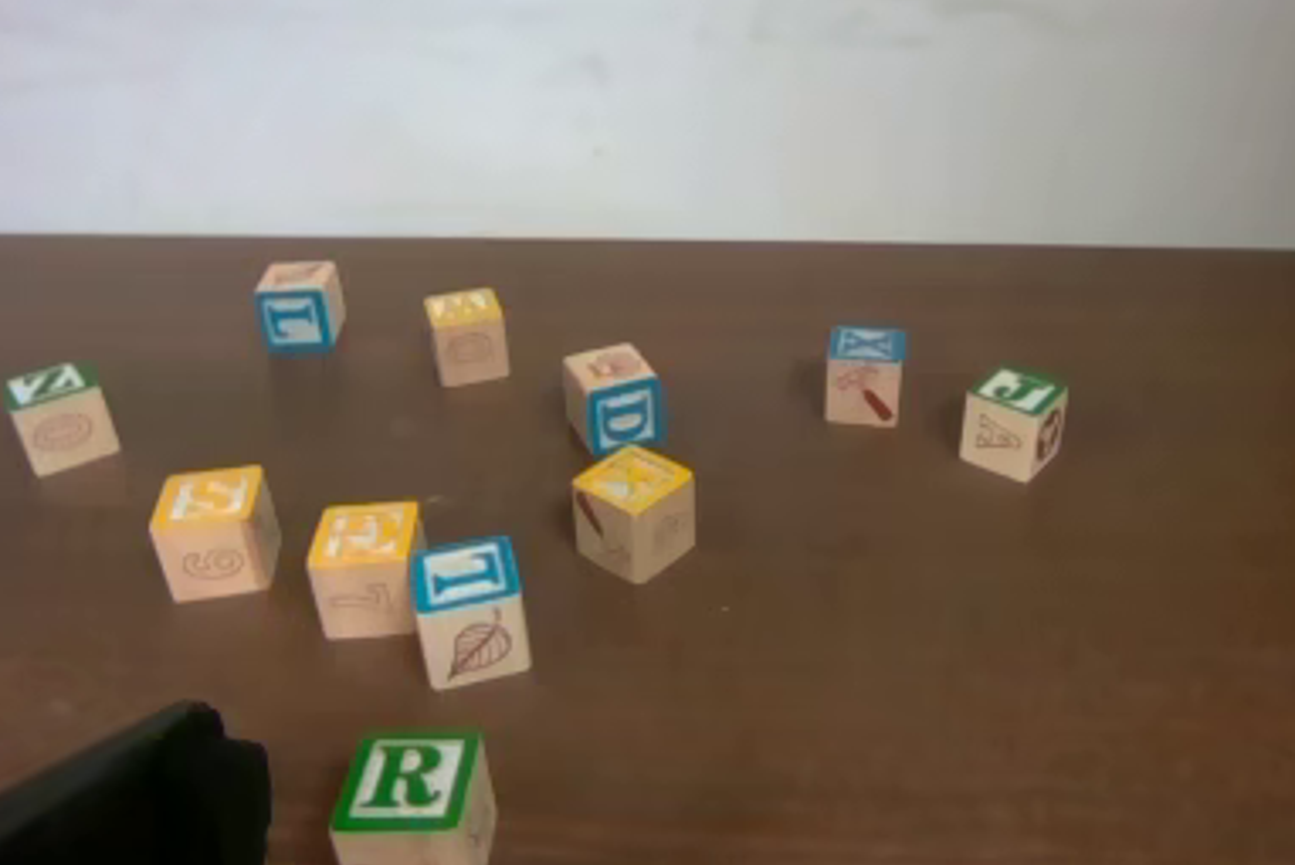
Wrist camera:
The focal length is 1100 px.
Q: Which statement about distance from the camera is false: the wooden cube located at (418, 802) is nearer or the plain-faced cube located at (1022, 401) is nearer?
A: the plain-faced cube is nearer
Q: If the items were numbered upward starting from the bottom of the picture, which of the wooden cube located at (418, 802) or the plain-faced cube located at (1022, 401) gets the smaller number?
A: the wooden cube
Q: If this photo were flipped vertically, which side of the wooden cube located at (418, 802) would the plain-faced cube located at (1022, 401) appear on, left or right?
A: right
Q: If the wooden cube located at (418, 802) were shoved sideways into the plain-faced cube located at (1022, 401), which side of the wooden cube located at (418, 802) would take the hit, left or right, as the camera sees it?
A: right
